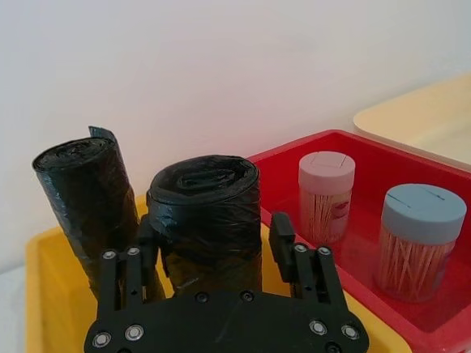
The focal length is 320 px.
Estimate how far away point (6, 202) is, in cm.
34.3
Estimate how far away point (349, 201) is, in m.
0.318
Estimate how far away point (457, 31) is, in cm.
52.9
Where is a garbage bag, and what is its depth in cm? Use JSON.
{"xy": [205, 211], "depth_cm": 14.7}
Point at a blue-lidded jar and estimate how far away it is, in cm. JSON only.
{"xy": [421, 243], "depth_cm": 22.9}
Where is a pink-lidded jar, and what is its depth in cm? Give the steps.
Position in the image: (325, 198)
Endpoints: (299, 196), (350, 200)
Apparent size = √((350 − 299)² + (200 − 196)²) = 51 px
True size ≈ 4.9 cm
Depth = focal length × true size / apparent size = 320 × 4.9 / 51 = 30.7 cm
